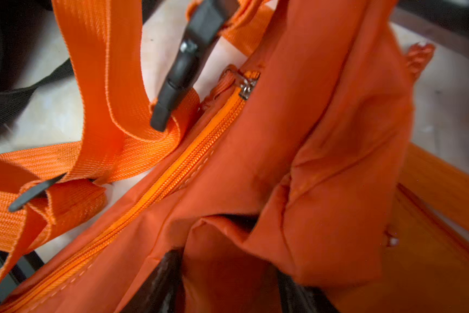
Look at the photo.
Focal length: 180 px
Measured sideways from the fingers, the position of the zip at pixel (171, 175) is 0.04 m left.
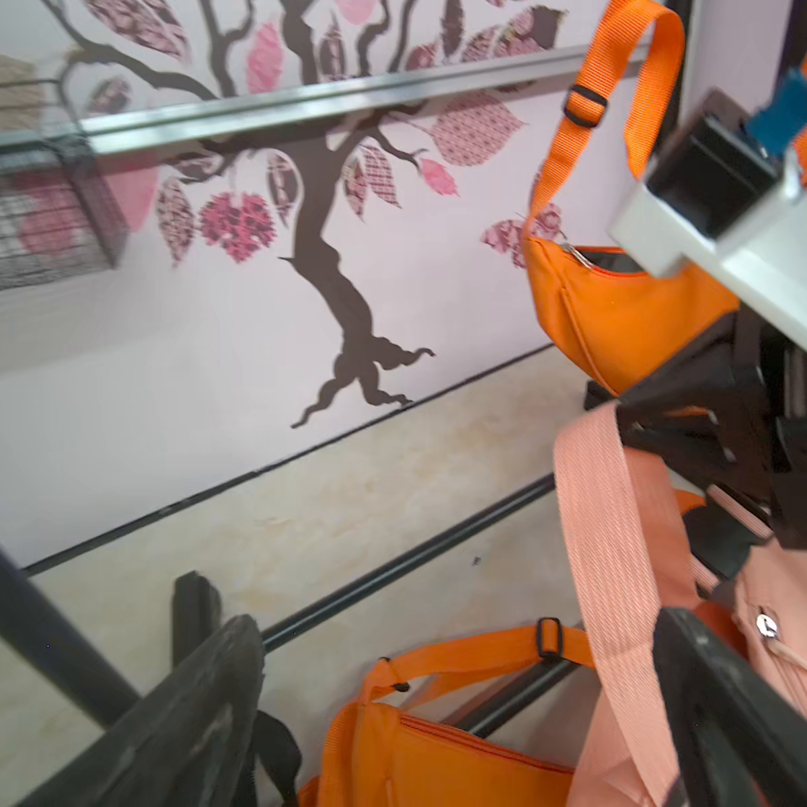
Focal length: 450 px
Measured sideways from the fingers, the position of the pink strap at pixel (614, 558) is 0.08 m right.
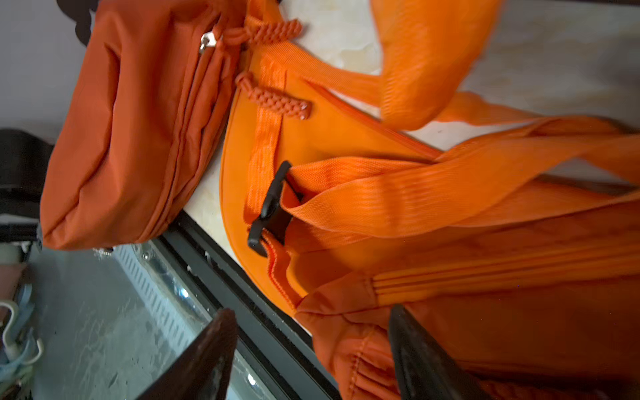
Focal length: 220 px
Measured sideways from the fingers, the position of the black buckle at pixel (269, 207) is 0.03 m left.
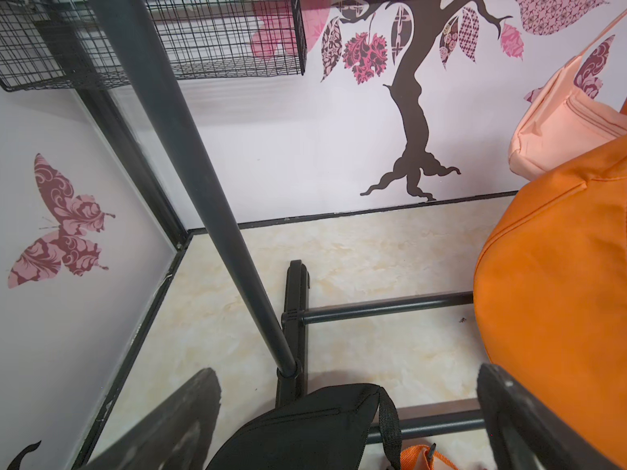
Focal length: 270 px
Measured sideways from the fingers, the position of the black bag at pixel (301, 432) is 0.05 m left.
